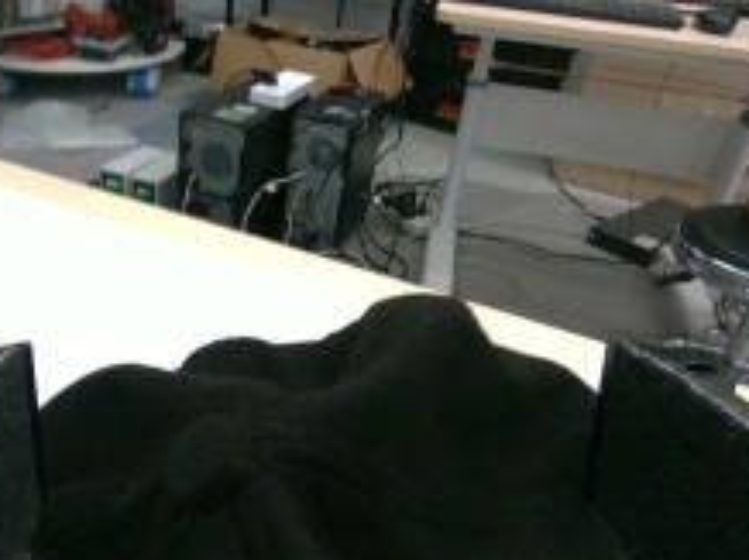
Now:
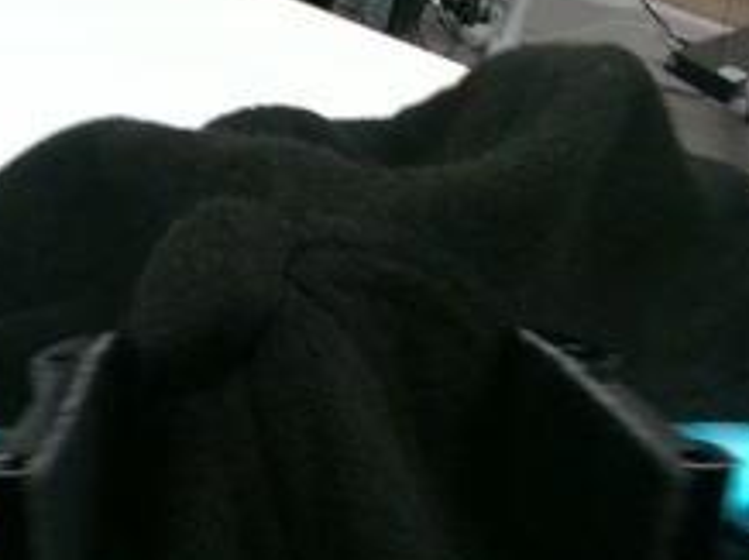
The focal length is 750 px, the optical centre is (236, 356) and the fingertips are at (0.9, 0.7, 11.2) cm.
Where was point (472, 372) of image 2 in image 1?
[355, 497]
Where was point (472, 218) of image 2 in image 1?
[347, 418]
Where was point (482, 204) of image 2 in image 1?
[352, 409]
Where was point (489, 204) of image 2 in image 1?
[357, 409]
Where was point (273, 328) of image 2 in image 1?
[245, 481]
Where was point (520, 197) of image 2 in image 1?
[374, 403]
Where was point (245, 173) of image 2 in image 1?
[221, 399]
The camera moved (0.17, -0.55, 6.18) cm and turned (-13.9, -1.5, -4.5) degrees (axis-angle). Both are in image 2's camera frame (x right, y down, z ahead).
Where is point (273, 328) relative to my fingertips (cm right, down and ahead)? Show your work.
In image 1: (245, 481)
Lens distortion: small, but the parallax is too slight for a reliable depth
Estimated depth ≈ 9.4 cm
Right of the camera = (x - centre x) · depth / focal length = (273 - 236) · 9.4 / 750 = 0.5 cm
Down from the camera = (y - centre y) · depth / focal length = (328 - 356) · 9.4 / 750 = -0.4 cm
Offset = (right, down, depth) - fingertips = (0.5, -0.4, 9.4) - (0.9, 0.7, 11.2) = (-0.4, -1.1, -1.8) cm
Between the fingers? maybe
